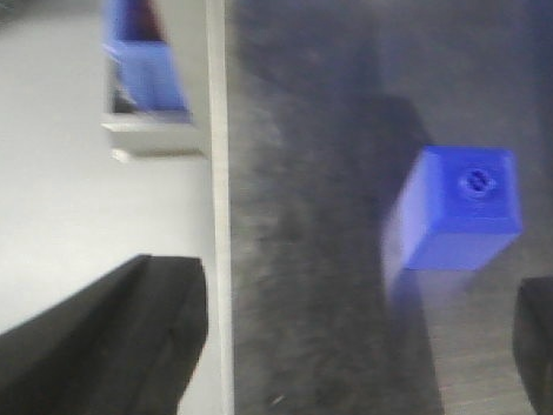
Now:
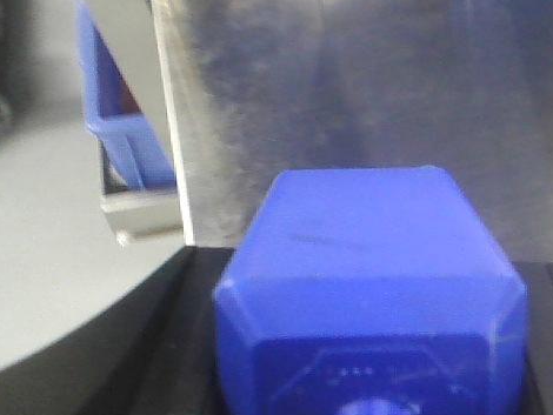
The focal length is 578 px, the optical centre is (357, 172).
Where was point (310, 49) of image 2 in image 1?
[365, 47]
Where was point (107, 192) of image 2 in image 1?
[114, 111]
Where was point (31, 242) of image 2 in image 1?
[25, 135]
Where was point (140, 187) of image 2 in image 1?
[150, 110]
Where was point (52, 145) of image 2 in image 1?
[56, 37]
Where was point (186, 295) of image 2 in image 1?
on the gripper
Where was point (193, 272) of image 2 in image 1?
on the gripper
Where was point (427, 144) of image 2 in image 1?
hidden
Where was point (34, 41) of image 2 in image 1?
out of view
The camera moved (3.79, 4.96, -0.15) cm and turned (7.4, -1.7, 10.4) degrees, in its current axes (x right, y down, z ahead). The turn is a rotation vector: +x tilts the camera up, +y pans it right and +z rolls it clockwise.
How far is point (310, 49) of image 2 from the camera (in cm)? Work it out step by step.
In image 1: (365, 47)
Lens distortion: small
Without the rotation = (365, 47) rotated by (-7.4, 1.7, -10.4) degrees = (366, 122)
Parallax in y = 122 - 49 = 73 px
Pixels from centre = 122 - 172 = -50 px
Depth = (focal length * move down - pixels from centre * move ahead) / parallax = (578 * 4.96 - (-50) * (-0.15)) / 73 = (2866.88 - 7.5) / 73 = 2859.38 / 73 = 39.2 cm
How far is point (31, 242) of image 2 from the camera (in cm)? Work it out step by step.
In image 1: (25, 135)
Lens distortion: small
Without the rotation = (25, 135) rotated by (-7.4, 1.7, -10.4) degrees = (51, 268)
Parallax in y = 268 - 242 = 26 px
Pixels from centre = 268 - 172 = 96 px
Depth = (focal length * move down - pixels from centre * move ahead) / parallax = (578 * 4.96 - 96 * (-0.15)) / 26 = (2866.88 - (-14.4)) / 26 = 2881.28 / 26 = 110.8 cm
